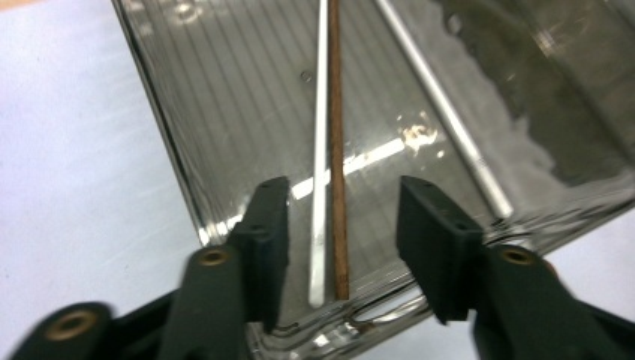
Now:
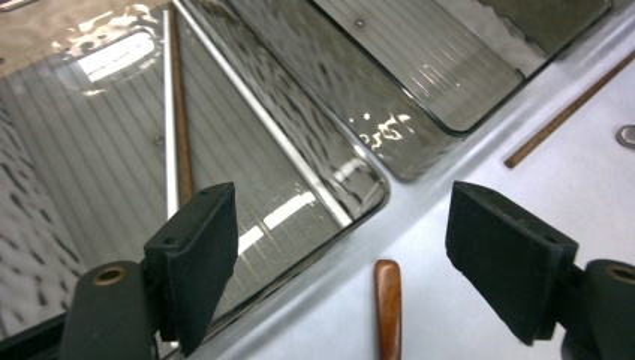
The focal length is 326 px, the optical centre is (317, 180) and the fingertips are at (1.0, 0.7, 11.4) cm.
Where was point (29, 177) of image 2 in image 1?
[166, 89]
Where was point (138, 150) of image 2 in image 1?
[283, 82]
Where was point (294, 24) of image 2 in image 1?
out of view
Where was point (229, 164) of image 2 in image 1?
[378, 117]
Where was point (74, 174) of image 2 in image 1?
[211, 94]
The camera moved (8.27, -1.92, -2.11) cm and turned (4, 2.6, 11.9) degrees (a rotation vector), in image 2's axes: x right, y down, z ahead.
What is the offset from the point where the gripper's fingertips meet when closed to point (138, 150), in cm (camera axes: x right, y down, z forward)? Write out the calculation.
In image 1: (283, 82)
Lens distortion: small
With the camera's turn undone = (283, 82) rotated by (-4, -2.6, -11.9) degrees = (252, 116)
Shift in x = 252 - 138 = 114 px
Pixels from centre = 252 - 317 = -65 px
Depth = (focal length · move right - pixels from centre · move ahead) / shift = (326 · 8.27 - (-65) · (-2.11)) / 114 = (2696.02 - 137.15) / 114 = 2558.87 / 114 = 22.4 cm
Right of the camera = (x - centre x) · depth / focal length = (138 - 317) · 22.4 / 326 = -12.3 cm
Down from the camera = (y - centre y) · depth / focal length = (150 - 180) · 22.4 / 326 = -2.1 cm
From the fingertips = (right, down, depth) - fingertips = (-12.3, -2.1, 22.4) - (1.0, 0.7, 11.4) = (-13.3, -2.8, 11.0) cm
Would closing now pinch that exact spot? no
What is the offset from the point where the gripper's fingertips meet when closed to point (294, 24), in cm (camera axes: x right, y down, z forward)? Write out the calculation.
In image 1: out of view, so can't triangulate
Depth ≈ 20.8 cm
Right of the camera = (x - centre x) · depth / focal length = (294 - 317) · 20.8 / 326 = -1.5 cm
Down from the camera = (y - centre y) · depth / focal length = (24 - 180) · 20.8 / 326 = -10.0 cm
From the fingertips = (right, down, depth) - fingertips = (-1.5, -10.0, 20.8) - (1.0, 0.7, 11.4) = (-2.5, -10.7, 9.4) cm
Would closing now pinch that exact spot? no
